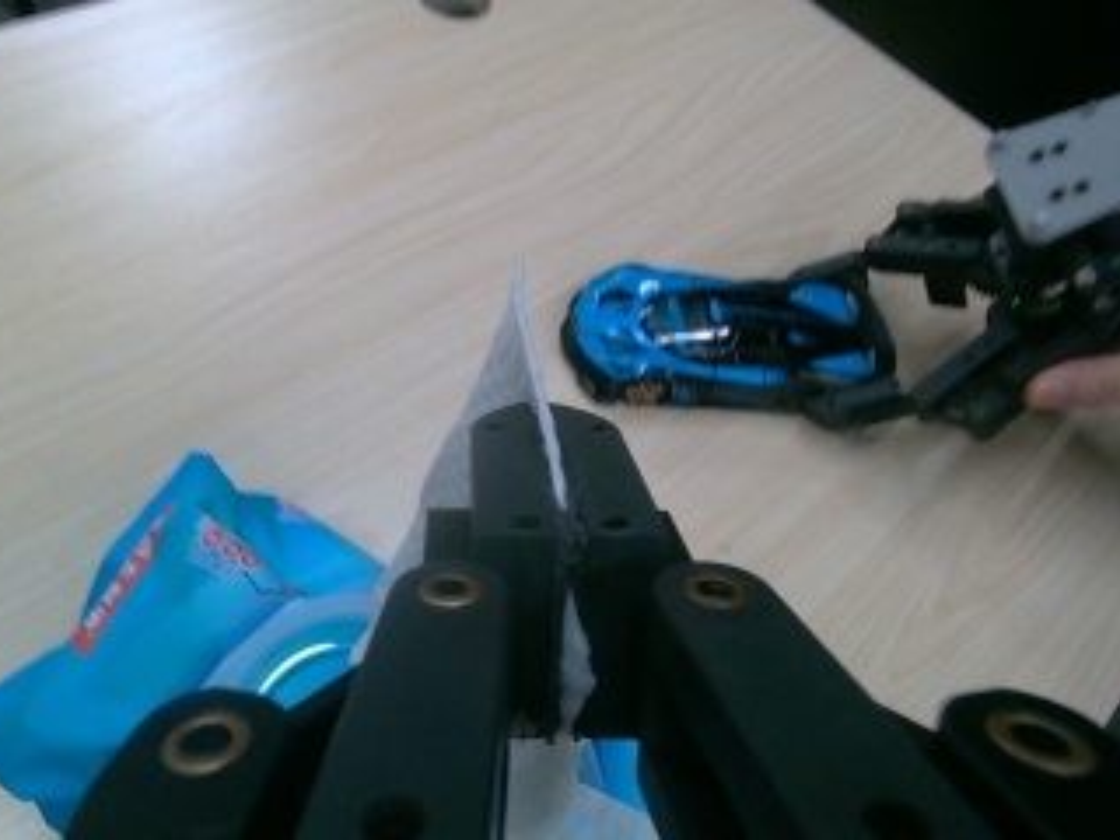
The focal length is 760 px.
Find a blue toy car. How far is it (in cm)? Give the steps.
Location: (684, 341)
Edges: (565, 343), (890, 338)
Apparent size = √((890 − 565)² + (343 − 338)²) = 325 px
Real size ≈ 15.5 cm
Depth = focal length × real size ÷ apparent size = 760 × 15.5 ÷ 325 = 36.2 cm
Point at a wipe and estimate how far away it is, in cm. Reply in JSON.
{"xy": [222, 551], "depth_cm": 21.3}
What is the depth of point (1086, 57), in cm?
110.8
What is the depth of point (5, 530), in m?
0.28
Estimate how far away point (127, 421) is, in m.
0.31
